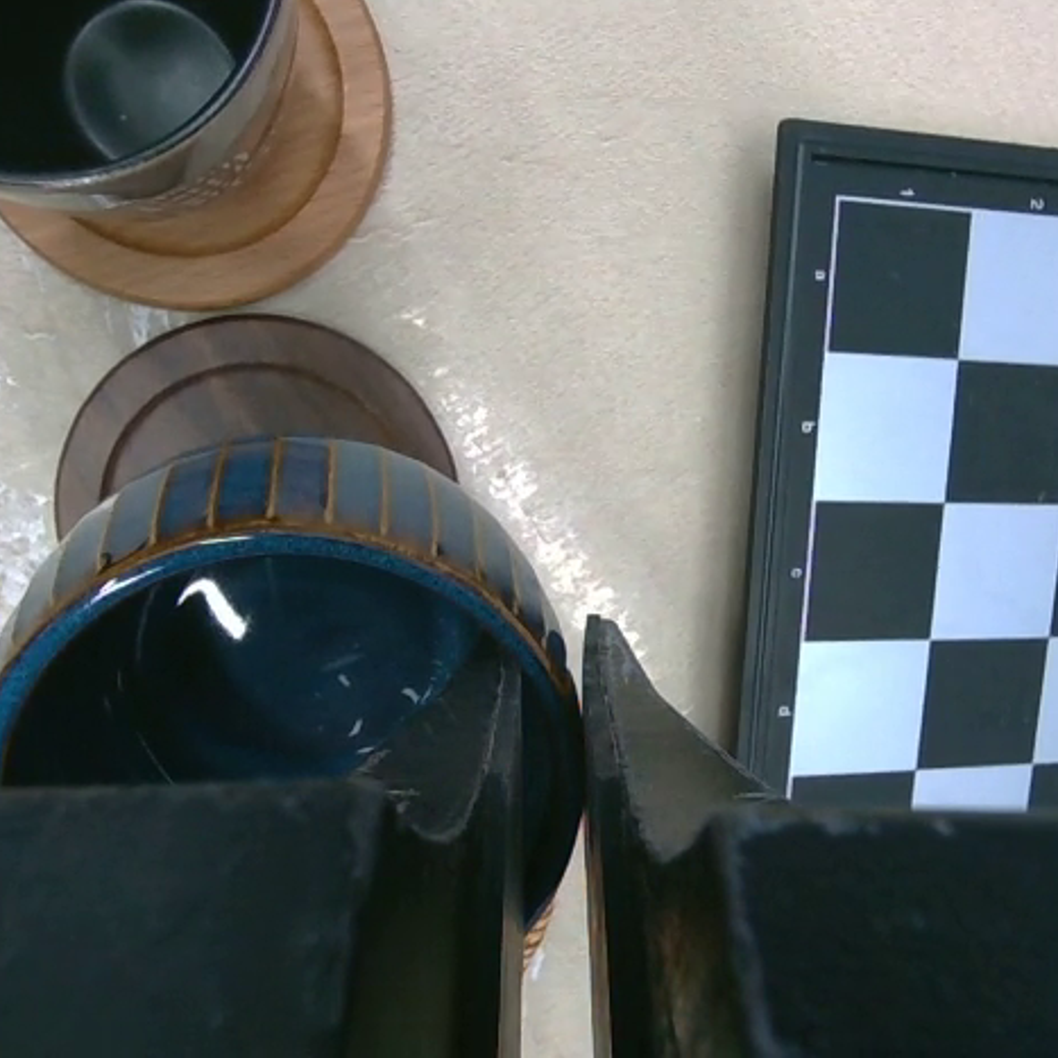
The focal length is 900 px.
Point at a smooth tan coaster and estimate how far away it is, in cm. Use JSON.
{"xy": [232, 252], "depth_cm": 19.4}
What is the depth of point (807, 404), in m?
0.212
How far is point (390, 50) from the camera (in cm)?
20.0
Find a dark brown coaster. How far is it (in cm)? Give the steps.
Position in the image: (241, 377)
Edges: (68, 437), (411, 387)
Apparent size = √((411 − 68)² + (437 − 387)²) = 347 px
True size ≈ 7.5 cm
Depth = focal length × true size ÷ apparent size = 900 × 7.5 ÷ 347 = 19.5 cm
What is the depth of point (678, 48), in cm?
21.3
